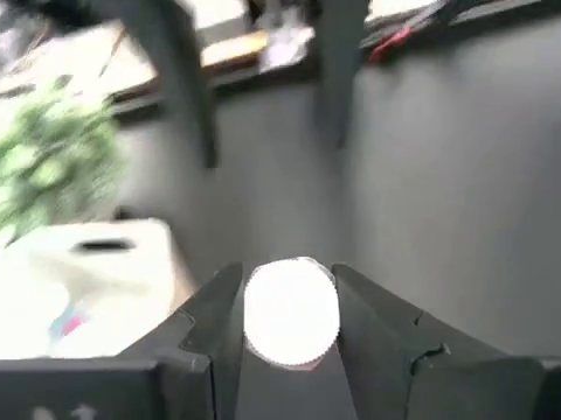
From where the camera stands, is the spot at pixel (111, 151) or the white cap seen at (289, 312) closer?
The white cap seen at (289, 312)
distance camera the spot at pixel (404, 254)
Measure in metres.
Roughly 0.29 m
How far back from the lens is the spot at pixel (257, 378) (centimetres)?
Roughly 25 cm
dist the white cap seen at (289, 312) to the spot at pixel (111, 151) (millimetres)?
Roughly 300 mm
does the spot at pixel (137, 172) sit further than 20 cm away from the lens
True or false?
True
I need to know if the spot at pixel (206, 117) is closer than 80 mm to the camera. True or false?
False
